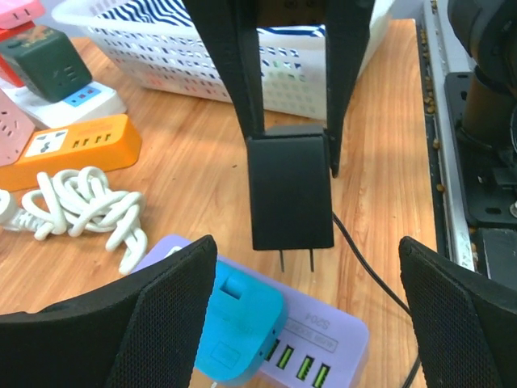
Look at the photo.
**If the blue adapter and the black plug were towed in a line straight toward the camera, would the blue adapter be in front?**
no

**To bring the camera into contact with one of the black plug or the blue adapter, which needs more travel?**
the blue adapter

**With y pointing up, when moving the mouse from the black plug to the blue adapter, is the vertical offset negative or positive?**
negative

